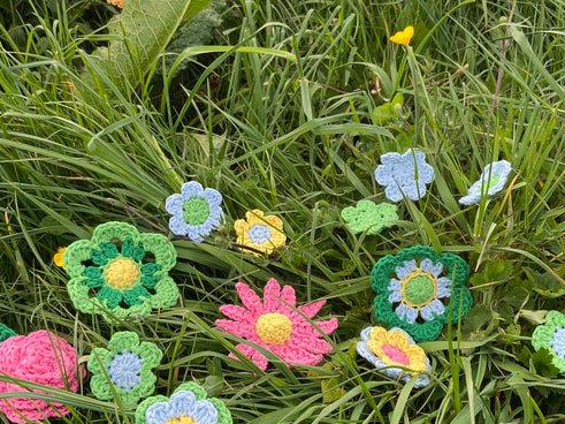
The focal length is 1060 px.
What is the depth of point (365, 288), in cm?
81.6
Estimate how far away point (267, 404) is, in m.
0.781
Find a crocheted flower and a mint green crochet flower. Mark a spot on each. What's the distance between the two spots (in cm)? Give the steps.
Crocheted flower: pixel (277, 325), depth ≈ 78.4 cm
Mint green crochet flower: pixel (121, 271), depth ≈ 80.4 cm
Gap across the image ≈ 12.5 cm
Depth gap = 80.4 − 78.4 = 2.0 cm
Straight-line distance = √(gap across the image² + depth gap²) = √(12.5² + 2.0²) = 12.7 cm
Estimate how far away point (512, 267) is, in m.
0.807
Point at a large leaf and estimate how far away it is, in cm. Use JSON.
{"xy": [160, 8], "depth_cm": 95.3}
